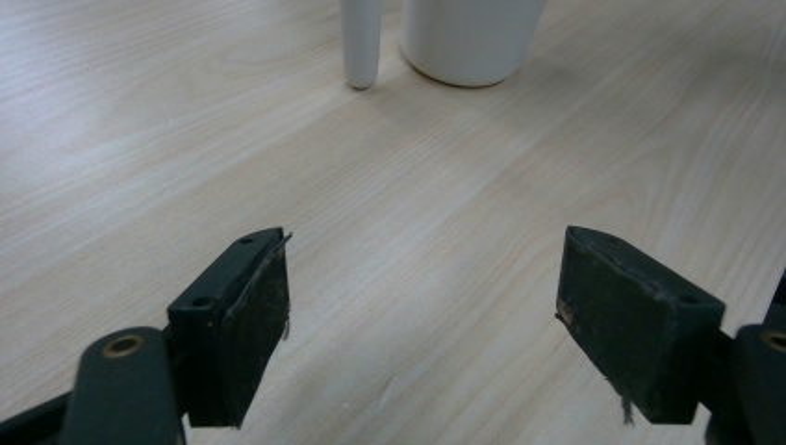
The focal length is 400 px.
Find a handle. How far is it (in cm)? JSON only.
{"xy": [364, 39], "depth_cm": 18.8}
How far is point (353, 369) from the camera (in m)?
0.128
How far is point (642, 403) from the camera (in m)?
0.070
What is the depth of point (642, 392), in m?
0.069
